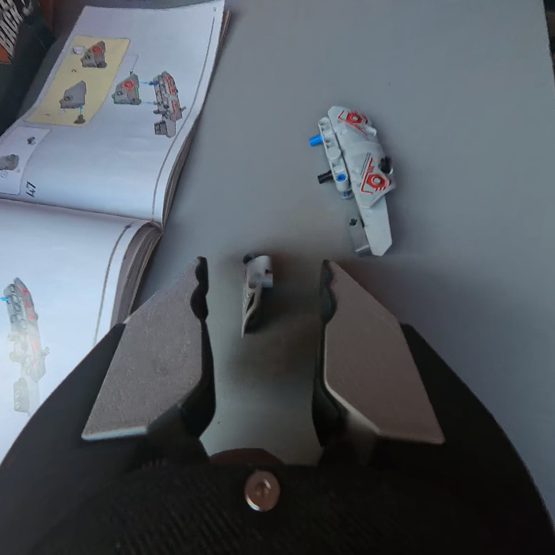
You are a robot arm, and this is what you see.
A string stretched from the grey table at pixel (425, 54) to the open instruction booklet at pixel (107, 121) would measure 23.2 centimeters.
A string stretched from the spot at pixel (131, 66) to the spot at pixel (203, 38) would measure 5.9 centimeters.
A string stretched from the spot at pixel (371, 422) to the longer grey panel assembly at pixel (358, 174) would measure 13.8 centimeters.
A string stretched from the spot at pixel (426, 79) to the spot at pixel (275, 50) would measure 11.1 centimeters.
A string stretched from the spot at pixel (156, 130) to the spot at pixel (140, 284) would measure 10.7 centimeters.
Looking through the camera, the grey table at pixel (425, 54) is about 22.1 centimeters away.
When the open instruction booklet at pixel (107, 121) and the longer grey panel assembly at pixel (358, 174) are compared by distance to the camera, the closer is the longer grey panel assembly.
